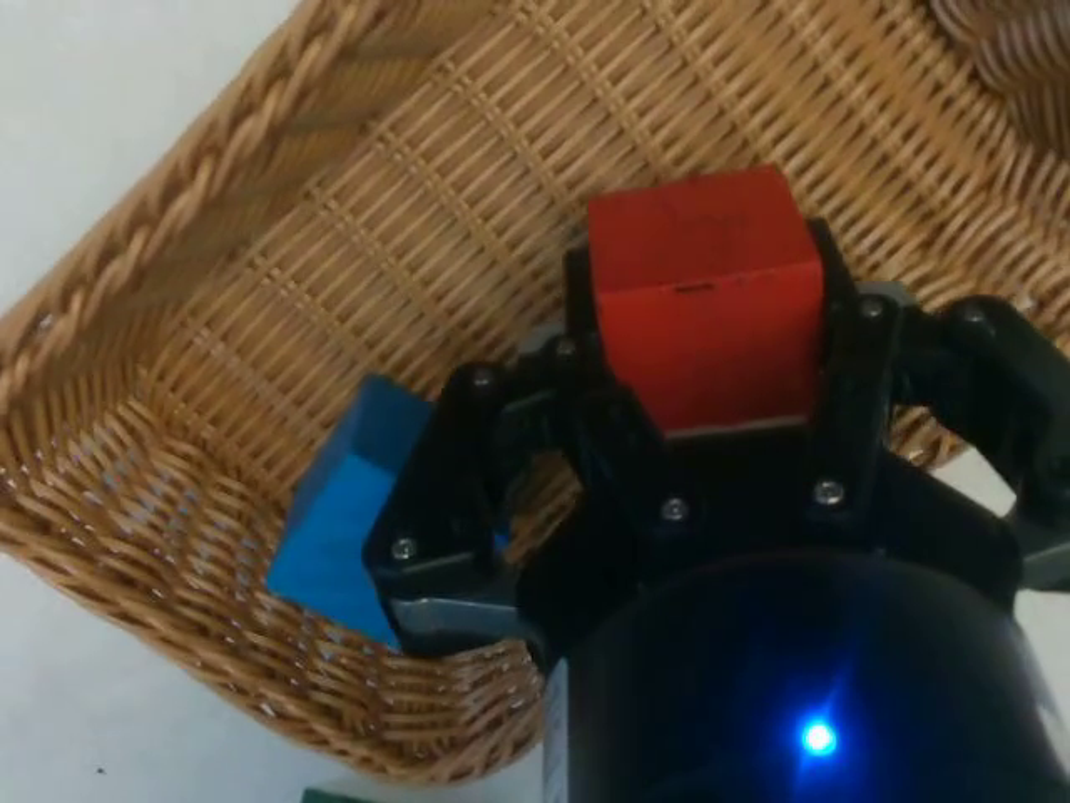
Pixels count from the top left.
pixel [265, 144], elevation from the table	0.046 m
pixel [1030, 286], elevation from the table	0.037 m
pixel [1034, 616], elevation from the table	0.000 m
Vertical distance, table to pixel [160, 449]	0.017 m
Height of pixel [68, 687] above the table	0.000 m
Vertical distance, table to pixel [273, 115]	0.050 m
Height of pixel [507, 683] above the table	0.047 m
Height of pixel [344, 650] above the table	0.036 m
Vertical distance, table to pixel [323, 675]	0.046 m
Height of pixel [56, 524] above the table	0.055 m
